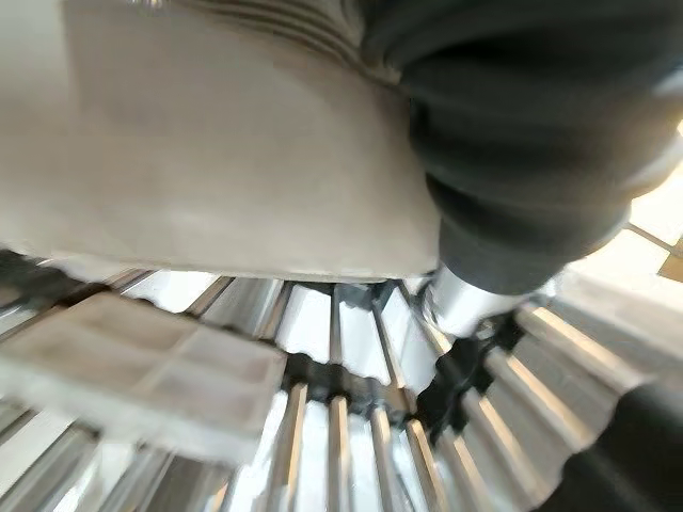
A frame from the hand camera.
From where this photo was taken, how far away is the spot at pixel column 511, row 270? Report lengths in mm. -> The depth is 86 millimeters.
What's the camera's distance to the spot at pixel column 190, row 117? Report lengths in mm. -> It's roughly 77 millimeters from the lens.
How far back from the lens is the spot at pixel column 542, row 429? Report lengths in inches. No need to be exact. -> 5 inches.
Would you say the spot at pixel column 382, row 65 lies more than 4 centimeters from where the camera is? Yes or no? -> Yes.
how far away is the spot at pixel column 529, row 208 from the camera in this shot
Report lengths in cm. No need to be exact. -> Close to 7 centimeters.
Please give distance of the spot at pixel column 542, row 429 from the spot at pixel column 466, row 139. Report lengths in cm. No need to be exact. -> It's about 11 centimeters.
